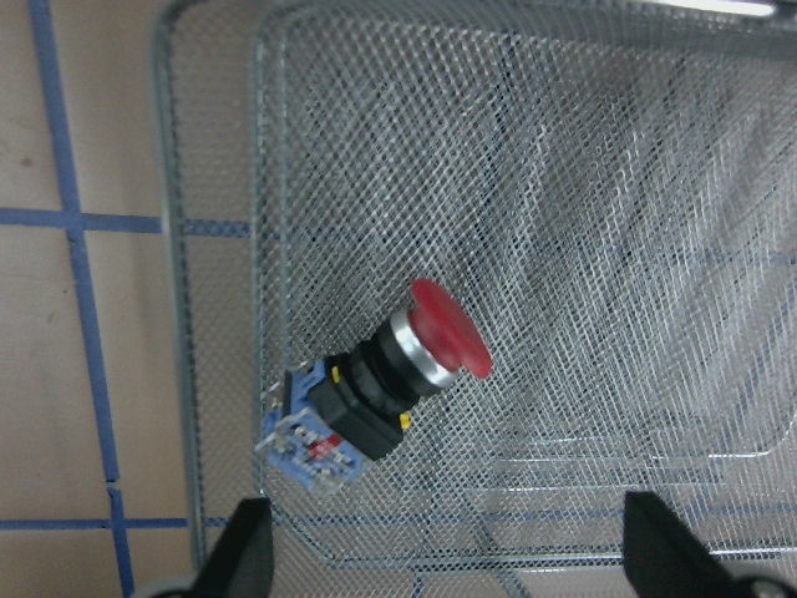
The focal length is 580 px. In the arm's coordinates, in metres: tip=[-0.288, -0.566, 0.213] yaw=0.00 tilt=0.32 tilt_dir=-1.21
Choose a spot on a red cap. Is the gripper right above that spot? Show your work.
Red cap: at (443, 329)
Going straight down, the gripper lands at: (414, 396)
Error right in the picture ≈ 0.011 m
Error up in the picture ≈ 0.026 m
Picture right, in the arm's axes = (cos(yaw), sin(yaw)) = (cos(0.00), sin(0.00)) = (1.000, 0.000)
Picture up, in the arm's axes = (-sin(yaw), cos(yaw)) = (0.000, 1.000)
Move = error right × picture right + error up × picture up = 0.011 × (1.000, 0.000) + 0.026 × (0.000, 1.000) = (0.011, 0.026) m
Target = tip + move = (-0.288, -0.566) + (0.011, 0.026) = (-0.277, -0.540) m
Distance to move = √(0.011² + 0.026²) = 0.028 m
Lined up (within 0.02 m)? 0.028 ≥ 0.02, so no
